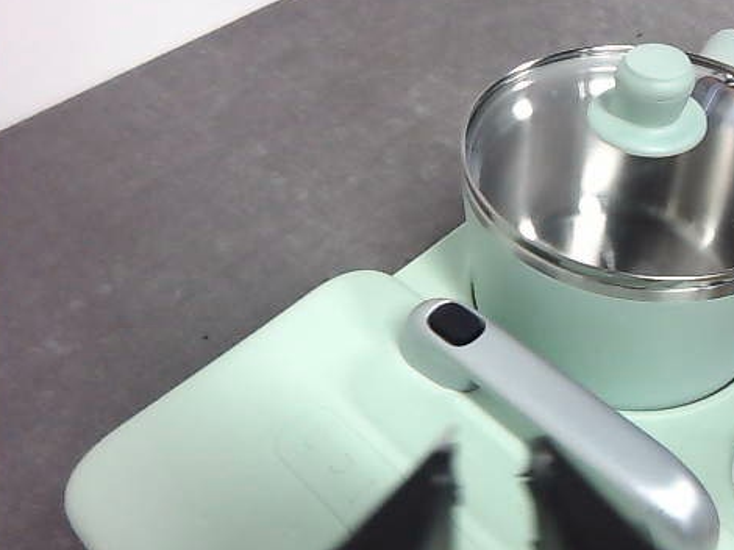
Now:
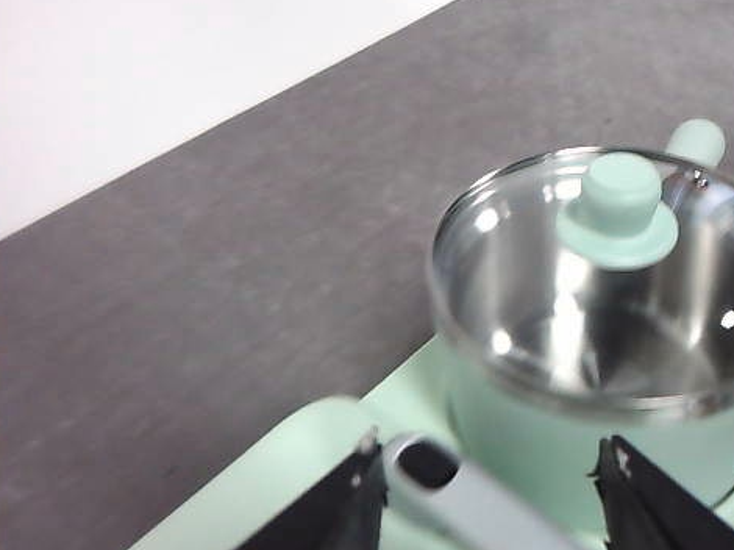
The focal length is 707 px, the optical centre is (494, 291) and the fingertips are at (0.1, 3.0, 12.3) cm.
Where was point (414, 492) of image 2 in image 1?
[441, 348]
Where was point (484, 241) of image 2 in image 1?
[518, 129]
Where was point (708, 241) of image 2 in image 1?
[733, 144]
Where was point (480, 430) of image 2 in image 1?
[503, 306]
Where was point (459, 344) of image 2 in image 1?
[490, 221]
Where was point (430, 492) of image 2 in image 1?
[456, 349]
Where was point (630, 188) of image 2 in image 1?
[665, 77]
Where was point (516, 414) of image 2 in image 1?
[540, 289]
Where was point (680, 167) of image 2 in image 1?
[712, 71]
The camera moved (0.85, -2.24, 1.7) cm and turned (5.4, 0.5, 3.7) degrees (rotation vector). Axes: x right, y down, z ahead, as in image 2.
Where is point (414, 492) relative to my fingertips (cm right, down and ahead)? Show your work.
Same point in image 1: (441, 348)
Lens distortion: small
Without the rotation = (441, 348) rotated by (-5.4, -0.5, -3.7) degrees = (440, 419)
Parallax in y = 419 - 492 = -73 px
Pixels from centre = 419 - 291 = 128 px
Depth = (focal length × move down - pixels from centre × move ahead) / parallax = (707 × (-2.24) - 128 × 1.7) / (-73) = (-1583.68 - 217.6) / (-73) = -1801.28 / (-73) = 24.7 cm
Right of the camera = (x - centre x) × depth / focal length = (414 - 494) × 24.7 / 707 = -2.8 cm
Down from the camera = (y - centre y) × depth / focal length = (492 - 291) × 24.7 / 707 = 7.0 cm
Offset = (right, down, depth) - fingertips = (-2.8, 7.0, 24.7) - (0.1, 3.0, 12.3) = (-2.9, 4.0, 12.4) cm
If I closed now, would that point be between the fingertips? no
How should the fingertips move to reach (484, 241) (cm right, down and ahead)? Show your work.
Same point in image 1: (518, 129)
Lens distortion: small
Without the rotation = (518, 129) rotated by (-5.4, -0.5, -3.7) degrees = (503, 197)
Parallax in y = 197 - 241 = -44 px
Pixels from centre = 197 - 291 = -94 px
Depth = (focal length × move down - pixels from centre × move ahead) / parallax = (707 × (-2.24) - (-94) × 1.7) / (-44) = (-1583.68 - (-159.8)) / (-44) = -1423.88 / (-44) = 32.4 cm
Right of the camera = (x - centre x) × depth / focal length = (484 - 494) × 32.4 / 707 = -0.5 cm
Down from the camera = (y - centre y) × depth / focal length = (241 - 291) × 32.4 / 707 = -2.3 cm
Offset = (right, down, depth) - fingertips = (-0.5, -2.3, 32.4) - (0.1, 3.0, 12.3) = (-0.6, -5.3, 20.1) cm
If I closed now, would that point be between the fingertips? no
